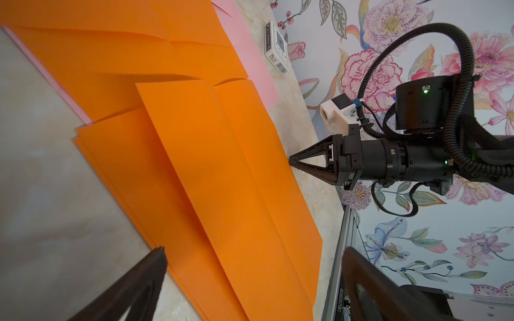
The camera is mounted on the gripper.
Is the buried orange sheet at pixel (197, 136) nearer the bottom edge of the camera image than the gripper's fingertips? no
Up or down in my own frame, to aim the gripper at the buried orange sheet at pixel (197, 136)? up
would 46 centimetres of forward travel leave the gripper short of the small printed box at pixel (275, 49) no
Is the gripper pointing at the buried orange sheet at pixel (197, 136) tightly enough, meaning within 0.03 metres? no
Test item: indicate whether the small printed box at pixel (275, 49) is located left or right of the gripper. right
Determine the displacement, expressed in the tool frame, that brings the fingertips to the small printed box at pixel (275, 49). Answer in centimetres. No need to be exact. 4 to the right, 10 up and 34 forward
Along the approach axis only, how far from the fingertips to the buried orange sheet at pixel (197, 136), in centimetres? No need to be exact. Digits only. 9
